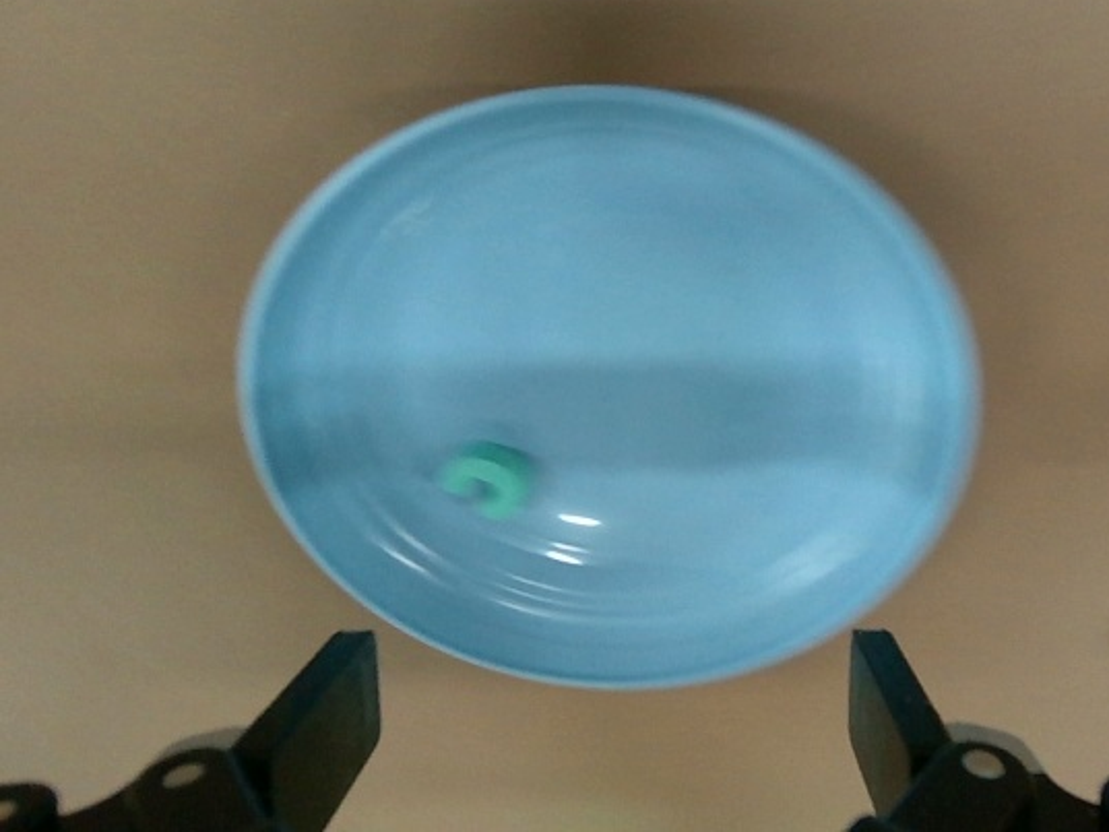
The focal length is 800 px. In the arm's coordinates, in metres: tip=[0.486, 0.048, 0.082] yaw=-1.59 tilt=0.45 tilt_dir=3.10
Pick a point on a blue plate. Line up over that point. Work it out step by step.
Blue plate: pixel (620, 252)
Spot straight below the gripper: (633, 401)
Offset right in the picture ≈ -0.002 m
Offset up in the picture ≈ 0.048 m
Picture right, in the arm's axes = (cos(yaw), sin(yaw)) = (cos(-1.59), sin(-1.59)) = (-0.019, -1.000)
Picture up, in the arm's axes = (-sin(yaw), cos(yaw)) = (1.000, -0.019)
Move = offset right × picture right + offset up × picture up = -0.002 × (-0.019, -1.000) + 0.048 × (1.000, -0.019) = (0.048, 0.001) m
New position = tip + move = (0.486, 0.048) + (0.048, 0.001) = (0.534, 0.049) m
Distance to move = √(0.048² + 0.001²) = 0.048 m
Already lined up (within 0.02 m)? 0.048 ≥ 0.02, so no
